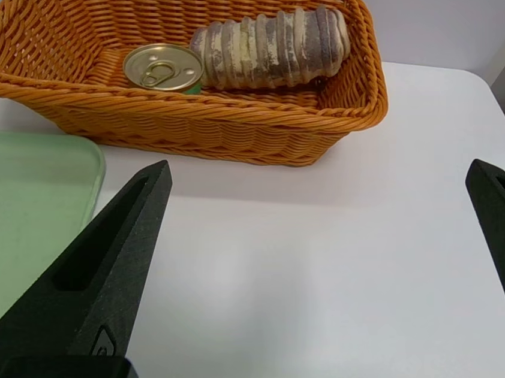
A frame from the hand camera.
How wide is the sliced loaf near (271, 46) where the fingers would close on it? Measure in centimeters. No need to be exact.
Approximately 7 centimeters.
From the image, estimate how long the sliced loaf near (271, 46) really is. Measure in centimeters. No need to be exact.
Approximately 13 centimeters.
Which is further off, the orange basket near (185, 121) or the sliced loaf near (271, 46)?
The sliced loaf is deeper.
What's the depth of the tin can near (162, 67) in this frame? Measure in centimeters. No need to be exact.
Approximately 34 centimeters.
